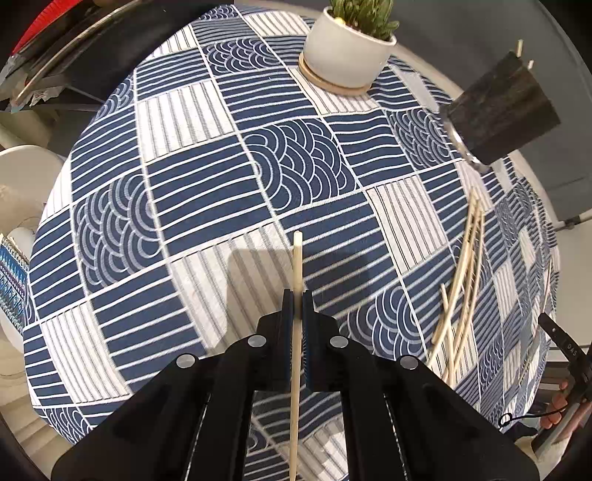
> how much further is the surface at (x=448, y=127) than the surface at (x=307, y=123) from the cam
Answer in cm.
6.2
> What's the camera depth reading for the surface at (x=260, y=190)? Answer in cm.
14.5
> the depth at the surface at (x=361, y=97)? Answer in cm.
19.2
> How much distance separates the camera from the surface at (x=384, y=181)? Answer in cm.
17.4
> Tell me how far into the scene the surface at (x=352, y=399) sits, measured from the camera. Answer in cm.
4.9
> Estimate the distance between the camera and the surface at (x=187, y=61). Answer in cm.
15.4
